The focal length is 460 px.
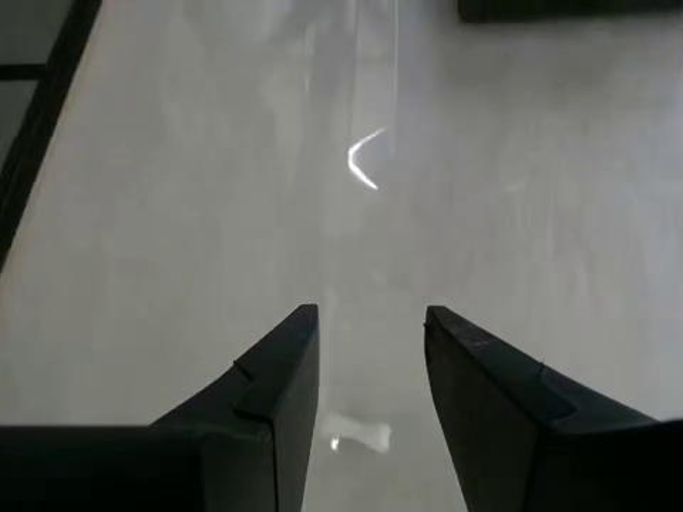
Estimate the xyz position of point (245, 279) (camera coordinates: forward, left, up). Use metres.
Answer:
(0.199, 0.041, -0.010)

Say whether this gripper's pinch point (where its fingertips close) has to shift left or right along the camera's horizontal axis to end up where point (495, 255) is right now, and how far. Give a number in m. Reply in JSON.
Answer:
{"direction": "right", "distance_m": 0.054}

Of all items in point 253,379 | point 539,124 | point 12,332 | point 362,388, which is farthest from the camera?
point 539,124

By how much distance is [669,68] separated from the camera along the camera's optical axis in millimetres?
227

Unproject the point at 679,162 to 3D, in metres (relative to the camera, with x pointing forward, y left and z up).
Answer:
(0.204, -0.150, 0.041)

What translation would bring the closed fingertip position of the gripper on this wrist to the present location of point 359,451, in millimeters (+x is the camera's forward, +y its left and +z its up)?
(57, 4, -52)

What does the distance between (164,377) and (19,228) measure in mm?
111

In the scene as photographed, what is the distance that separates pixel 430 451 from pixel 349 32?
217mm

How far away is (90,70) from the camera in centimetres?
26.4

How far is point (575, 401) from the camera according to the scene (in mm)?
65

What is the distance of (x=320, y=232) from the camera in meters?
0.20

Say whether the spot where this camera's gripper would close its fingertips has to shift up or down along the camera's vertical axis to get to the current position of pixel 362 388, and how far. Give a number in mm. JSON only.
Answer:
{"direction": "down", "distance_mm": 32}

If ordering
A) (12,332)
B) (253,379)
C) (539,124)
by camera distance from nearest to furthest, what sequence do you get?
(253,379)
(12,332)
(539,124)

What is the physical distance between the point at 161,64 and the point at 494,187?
194 mm

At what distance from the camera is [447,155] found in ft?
0.71

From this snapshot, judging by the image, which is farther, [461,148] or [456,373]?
[461,148]

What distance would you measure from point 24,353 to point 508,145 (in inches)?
9.12

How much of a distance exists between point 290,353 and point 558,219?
159 mm

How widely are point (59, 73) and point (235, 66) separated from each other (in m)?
0.10

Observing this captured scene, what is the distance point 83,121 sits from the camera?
0.25 m

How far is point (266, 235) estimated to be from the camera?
207mm

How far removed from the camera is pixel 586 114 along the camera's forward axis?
0.22 meters

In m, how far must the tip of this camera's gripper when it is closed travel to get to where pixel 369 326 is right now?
0.08

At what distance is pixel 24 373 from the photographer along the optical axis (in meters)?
0.19

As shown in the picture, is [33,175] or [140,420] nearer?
[140,420]

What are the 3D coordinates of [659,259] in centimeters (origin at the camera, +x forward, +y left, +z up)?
(18.7, -12.9, -0.1)
